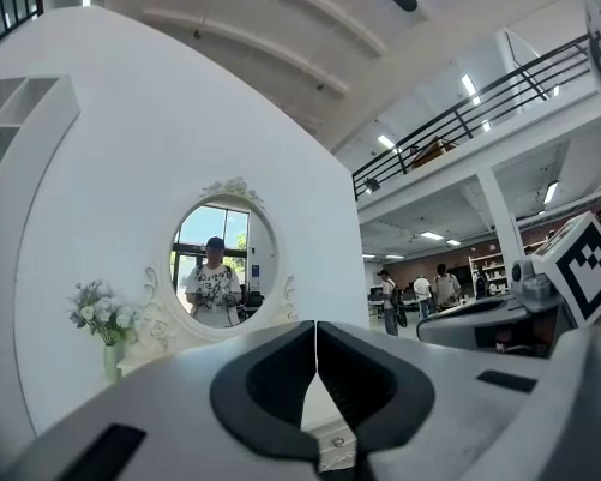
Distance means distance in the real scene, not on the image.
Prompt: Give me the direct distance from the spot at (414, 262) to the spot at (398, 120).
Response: 161.6 inches

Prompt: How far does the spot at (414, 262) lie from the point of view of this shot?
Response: 197.3 inches

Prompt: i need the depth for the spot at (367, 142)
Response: 172.6 inches

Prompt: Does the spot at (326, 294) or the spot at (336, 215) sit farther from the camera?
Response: the spot at (336, 215)

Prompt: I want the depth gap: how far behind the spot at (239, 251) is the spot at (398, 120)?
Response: 110.1 inches

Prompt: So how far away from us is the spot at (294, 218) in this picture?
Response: 38.2 inches

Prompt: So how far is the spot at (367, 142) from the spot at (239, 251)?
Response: 195.8 inches

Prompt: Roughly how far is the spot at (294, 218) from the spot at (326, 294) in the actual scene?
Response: 17.7 inches

